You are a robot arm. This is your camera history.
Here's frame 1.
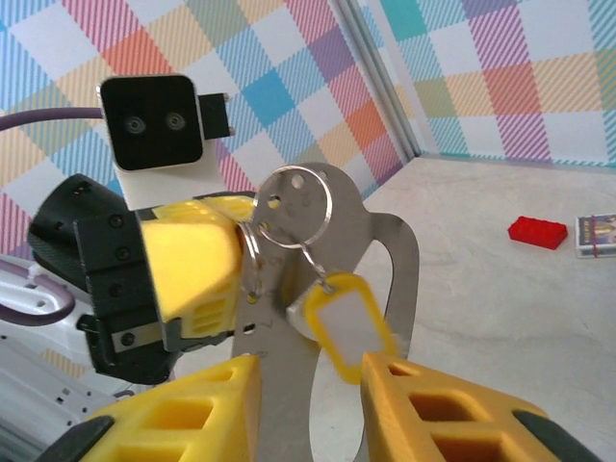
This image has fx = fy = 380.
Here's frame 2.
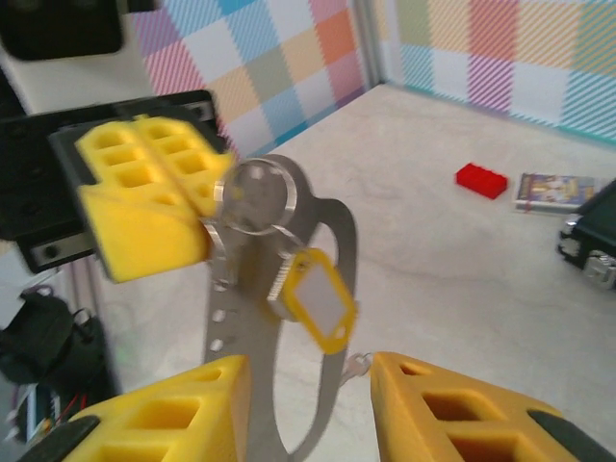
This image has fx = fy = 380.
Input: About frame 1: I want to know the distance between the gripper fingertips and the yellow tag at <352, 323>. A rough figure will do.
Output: 3 cm
